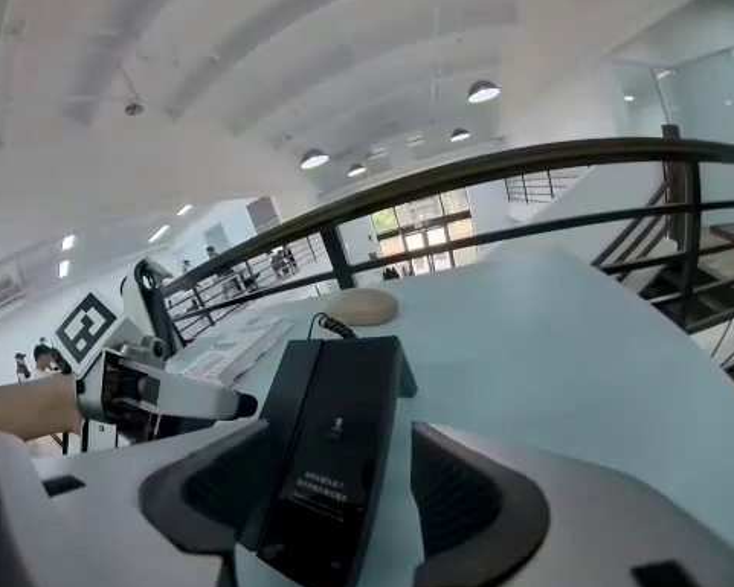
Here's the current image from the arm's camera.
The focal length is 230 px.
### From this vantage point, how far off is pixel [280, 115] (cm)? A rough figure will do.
The depth of pixel [280, 115] is 382 centimetres.

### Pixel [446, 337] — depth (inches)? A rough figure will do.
From where the picture was taken, pixel [446, 337] is about 14 inches away.

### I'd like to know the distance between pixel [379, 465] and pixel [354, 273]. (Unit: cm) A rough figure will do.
The vector from pixel [379, 465] to pixel [354, 273] has a length of 74 centimetres.

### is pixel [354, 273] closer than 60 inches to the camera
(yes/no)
yes

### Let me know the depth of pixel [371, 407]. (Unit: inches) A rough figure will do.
Pixel [371, 407] lies at roughly 6 inches from the camera.

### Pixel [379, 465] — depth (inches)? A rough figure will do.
The distance from the camera to pixel [379, 465] is 5 inches.

